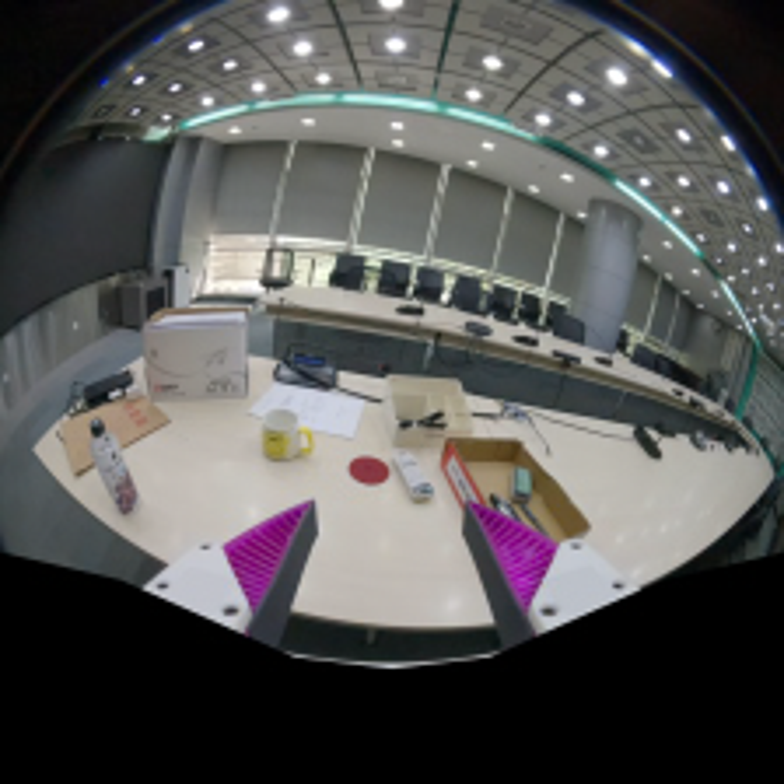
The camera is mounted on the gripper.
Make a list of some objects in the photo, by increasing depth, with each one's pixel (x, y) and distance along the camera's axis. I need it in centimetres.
- yellow mug: [281, 428], 59.3 cm
- white remote control: [414, 481], 62.2 cm
- green small box: [523, 481], 65.4 cm
- red round coaster: [365, 470], 65.8 cm
- white cardboard box: [190, 355], 67.8 cm
- open cardboard box: [474, 467], 74.0 cm
- white paper sheet: [320, 411], 83.5 cm
- white cardboard box: [407, 397], 83.5 cm
- black office chair: [642, 355], 309.0 cm
- black office chair: [568, 327], 333.7 cm
- black office chair: [348, 271], 448.9 cm
- black office chair: [274, 274], 475.0 cm
- black office chair: [393, 278], 489.8 cm
- black office chair: [428, 281], 512.3 cm
- black office chair: [467, 292], 516.3 cm
- black office chair: [502, 306], 542.7 cm
- black office chair: [530, 306], 557.6 cm
- black office chair: [554, 309], 562.4 cm

